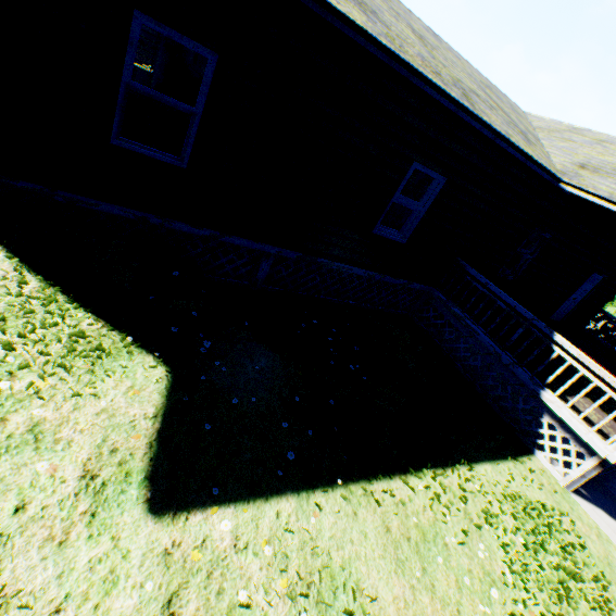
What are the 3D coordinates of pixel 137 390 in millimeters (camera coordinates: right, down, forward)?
(-1912, 917, 3857)

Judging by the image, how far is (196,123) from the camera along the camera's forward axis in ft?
16.2

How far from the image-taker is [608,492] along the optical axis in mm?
7270

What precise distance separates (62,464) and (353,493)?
3.14m

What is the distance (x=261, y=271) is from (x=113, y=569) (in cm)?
518

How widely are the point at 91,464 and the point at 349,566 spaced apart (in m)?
2.74

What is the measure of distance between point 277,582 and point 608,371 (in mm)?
12651

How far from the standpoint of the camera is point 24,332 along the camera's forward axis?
11.8ft

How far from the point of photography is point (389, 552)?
398cm

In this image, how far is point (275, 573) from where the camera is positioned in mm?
3268

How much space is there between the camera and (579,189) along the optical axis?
650 cm

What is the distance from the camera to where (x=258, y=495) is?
3721 millimetres

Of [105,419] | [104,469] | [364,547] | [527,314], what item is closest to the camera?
[104,469]

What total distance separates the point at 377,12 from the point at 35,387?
22.5ft

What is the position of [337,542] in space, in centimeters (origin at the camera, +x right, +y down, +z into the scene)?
(30, 250, 377)

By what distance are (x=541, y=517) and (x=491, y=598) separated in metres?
2.10

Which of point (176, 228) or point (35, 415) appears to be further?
point (176, 228)

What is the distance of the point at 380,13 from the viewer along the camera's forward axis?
5515 millimetres

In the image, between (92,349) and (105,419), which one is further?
(92,349)

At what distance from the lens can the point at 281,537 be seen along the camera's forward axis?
3532 mm

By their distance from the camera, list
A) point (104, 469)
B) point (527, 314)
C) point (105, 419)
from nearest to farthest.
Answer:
point (104, 469) → point (105, 419) → point (527, 314)

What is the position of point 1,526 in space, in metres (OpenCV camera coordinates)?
(-2.30, 1.63, 2.58)

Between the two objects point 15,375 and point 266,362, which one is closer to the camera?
point 15,375
